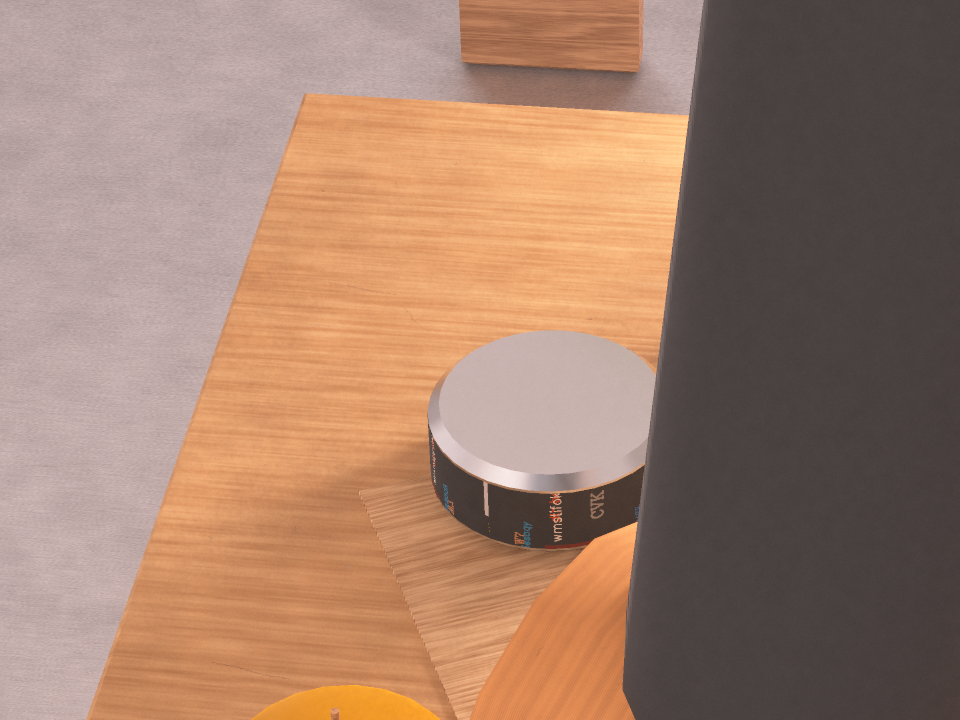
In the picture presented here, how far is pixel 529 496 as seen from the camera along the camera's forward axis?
37.52 inches

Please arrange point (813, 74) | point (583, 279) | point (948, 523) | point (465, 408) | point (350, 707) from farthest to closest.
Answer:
point (583, 279) → point (465, 408) → point (350, 707) → point (948, 523) → point (813, 74)

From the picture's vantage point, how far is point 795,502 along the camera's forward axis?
22.01 inches

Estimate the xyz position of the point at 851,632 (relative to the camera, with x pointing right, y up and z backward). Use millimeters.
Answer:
(74, -54, -570)

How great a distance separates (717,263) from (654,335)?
0.515m

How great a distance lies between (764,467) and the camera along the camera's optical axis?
55.9cm

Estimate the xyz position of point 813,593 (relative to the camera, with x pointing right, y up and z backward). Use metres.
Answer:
(0.066, -0.046, -0.568)

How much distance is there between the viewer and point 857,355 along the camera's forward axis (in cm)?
54.0

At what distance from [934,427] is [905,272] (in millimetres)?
36

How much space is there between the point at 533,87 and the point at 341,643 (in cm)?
145.0

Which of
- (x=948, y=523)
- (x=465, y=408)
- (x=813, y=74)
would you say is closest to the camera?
(x=813, y=74)

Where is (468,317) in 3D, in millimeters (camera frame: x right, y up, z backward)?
(-4, 16, -1077)

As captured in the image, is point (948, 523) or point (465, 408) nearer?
point (948, 523)

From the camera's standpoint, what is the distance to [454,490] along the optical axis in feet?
3.189

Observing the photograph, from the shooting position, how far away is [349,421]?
1.032m

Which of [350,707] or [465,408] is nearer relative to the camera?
[350,707]

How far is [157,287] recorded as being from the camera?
2162mm

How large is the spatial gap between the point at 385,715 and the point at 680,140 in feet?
1.347

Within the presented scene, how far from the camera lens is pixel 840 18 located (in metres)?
0.509

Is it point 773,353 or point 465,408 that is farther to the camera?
point 465,408

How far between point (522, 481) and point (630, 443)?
0.040m

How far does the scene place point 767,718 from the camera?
585 millimetres

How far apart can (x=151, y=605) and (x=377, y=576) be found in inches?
3.02
